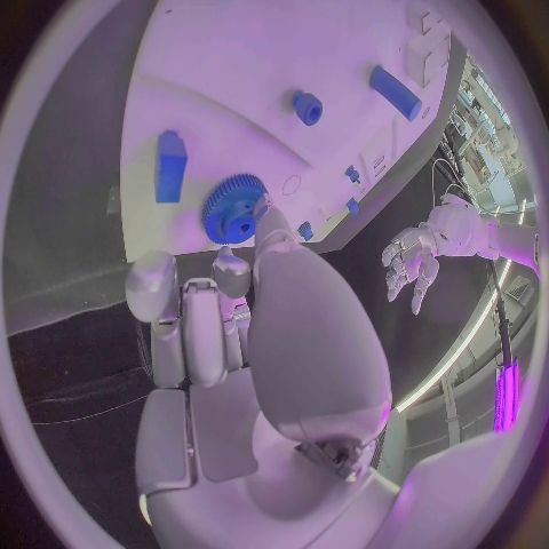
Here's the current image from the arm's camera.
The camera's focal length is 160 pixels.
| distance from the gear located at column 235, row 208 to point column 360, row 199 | 324 millimetres |
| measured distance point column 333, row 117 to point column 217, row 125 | 83 millimetres |
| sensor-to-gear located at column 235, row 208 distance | 111 millimetres |
